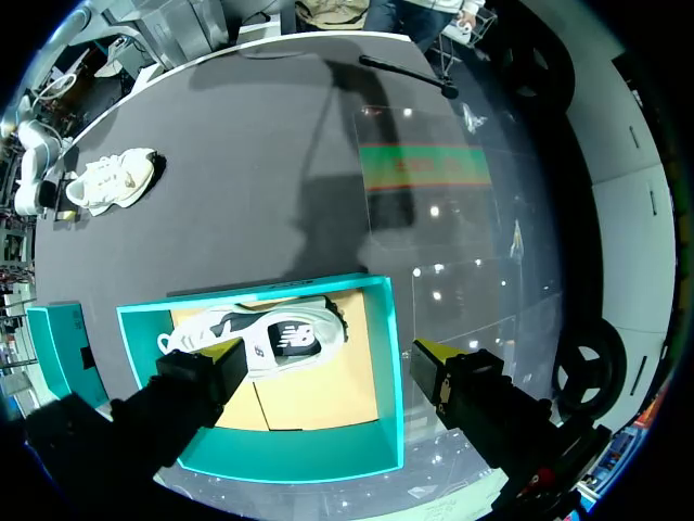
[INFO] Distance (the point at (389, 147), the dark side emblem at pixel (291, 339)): 37 cm
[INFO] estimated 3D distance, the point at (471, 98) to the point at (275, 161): 52 cm
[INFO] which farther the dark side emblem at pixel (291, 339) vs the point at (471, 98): The point at (471, 98)
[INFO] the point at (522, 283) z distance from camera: 40 cm
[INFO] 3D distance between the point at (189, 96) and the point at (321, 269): 53 cm
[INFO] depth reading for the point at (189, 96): 36 cm
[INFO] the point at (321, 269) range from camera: 37 cm
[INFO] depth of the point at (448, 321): 38 cm
